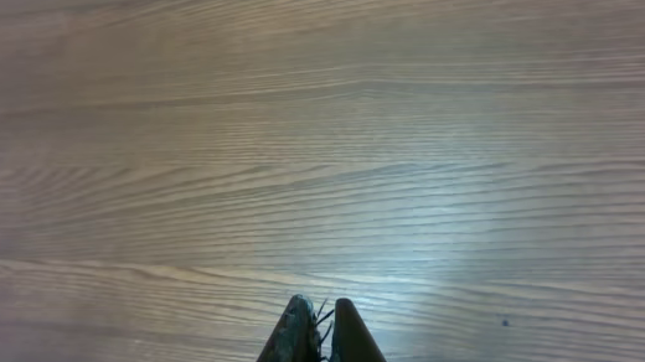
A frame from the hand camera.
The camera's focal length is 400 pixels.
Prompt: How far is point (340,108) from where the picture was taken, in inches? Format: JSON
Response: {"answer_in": 18.6}

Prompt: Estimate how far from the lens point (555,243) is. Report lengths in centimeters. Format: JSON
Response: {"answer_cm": 38.7}

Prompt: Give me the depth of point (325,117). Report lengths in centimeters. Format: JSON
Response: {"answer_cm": 47.4}

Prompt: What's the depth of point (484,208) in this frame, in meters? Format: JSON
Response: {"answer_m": 0.409}

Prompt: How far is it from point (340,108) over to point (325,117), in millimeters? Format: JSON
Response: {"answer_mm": 20}

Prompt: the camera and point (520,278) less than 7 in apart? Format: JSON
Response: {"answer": false}

